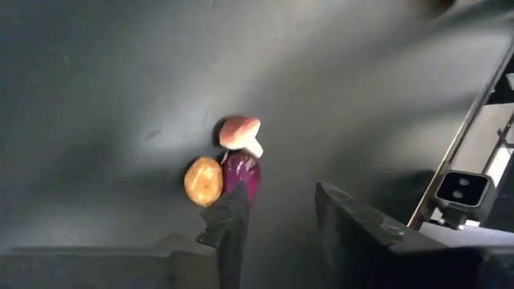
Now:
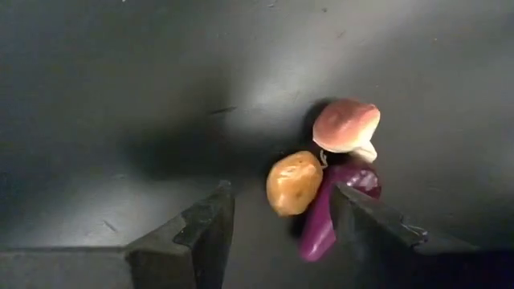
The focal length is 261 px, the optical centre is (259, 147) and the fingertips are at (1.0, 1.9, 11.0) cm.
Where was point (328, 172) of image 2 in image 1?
[224, 164]
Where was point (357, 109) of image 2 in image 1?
[244, 121]
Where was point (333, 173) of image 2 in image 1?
[227, 164]
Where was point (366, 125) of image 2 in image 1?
[251, 130]
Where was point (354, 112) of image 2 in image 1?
[243, 123]
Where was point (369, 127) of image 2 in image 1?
[253, 131]
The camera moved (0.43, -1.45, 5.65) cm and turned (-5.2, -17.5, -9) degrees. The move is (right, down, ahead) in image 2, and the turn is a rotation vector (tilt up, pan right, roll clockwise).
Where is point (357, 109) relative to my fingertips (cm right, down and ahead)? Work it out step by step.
In image 1: (244, 121)
Lens distortion: small
Corrected for the turn = (244, 121) rotated by (5.2, 17.5, 9) degrees = (332, 100)
Parallax in x = 332 − 357 = -25 px
Pixels from centre = 332 − 259 = 73 px
Depth = (focal length × move right − pixels from centre × move ahead) ÷ parallax = (261 × 0.43 − 73 × 5.65) ÷ (-25) = (112.23 − 412.45) ÷ (-25) = -300.22 ÷ (-25) = 12.0 cm
Right of the camera = (x − centre x) × depth ÷ focal length = (357 − 259) × 12.0 ÷ 261 = 4.5 cm
Down from the camera = (y − centre y) × depth ÷ focal length = (109 − 147) × 12.0 ÷ 261 = -1.7 cm
Offset = (right, down, depth) − fingertips = (4.5, -1.7, 12.0) − (1.0, 1.9, 11.0) = (3.5, -3.6, 1.0) cm
Between the fingers? no
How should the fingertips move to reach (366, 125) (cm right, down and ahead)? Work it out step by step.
In image 1: (251, 130)
Lens distortion: small
Corrected for the turn = (251, 130) rotated by (5.2, 17.5, 9) degrees = (338, 110)
Parallax in x = 338 − 366 = -28 px
Pixels from centre = 338 − 259 = 79 px
Depth = (focal length × move right − pixels from centre × move ahead) ÷ parallax = (261 × 0.43 − 79 × 5.65) ÷ (-28) = (112.23 − 446.35) ÷ (-28) = -334.12 ÷ (-28) = 11.9 cm
Right of the camera = (x − centre x) × depth ÷ focal length = (366 − 259) × 11.9 ÷ 261 = 4.9 cm
Down from the camera = (y − centre y) × depth ÷ focal length = (125 − 147) × 11.9 ÷ 261 = -1.0 cm
Offset = (right, down, depth) − fingertips = (4.9, -1.0, 11.9) − (1.0, 1.9, 11.0) = (3.9, -2.9, 0.9) cm
Between the fingers? no
